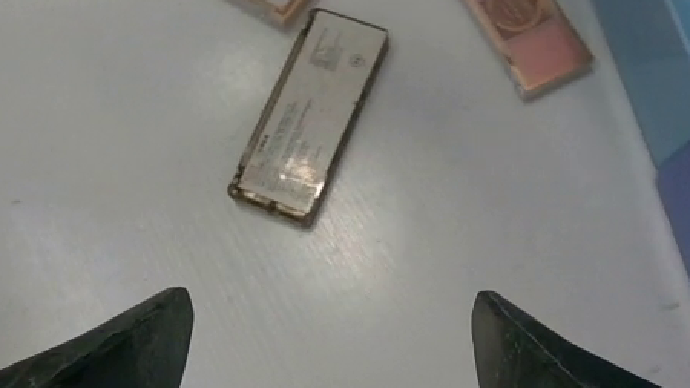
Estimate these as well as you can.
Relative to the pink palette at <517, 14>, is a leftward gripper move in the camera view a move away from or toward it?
away from
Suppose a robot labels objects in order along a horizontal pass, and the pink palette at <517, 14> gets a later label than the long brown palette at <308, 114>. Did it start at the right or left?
left
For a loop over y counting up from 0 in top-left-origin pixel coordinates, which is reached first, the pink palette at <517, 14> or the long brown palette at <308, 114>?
the pink palette
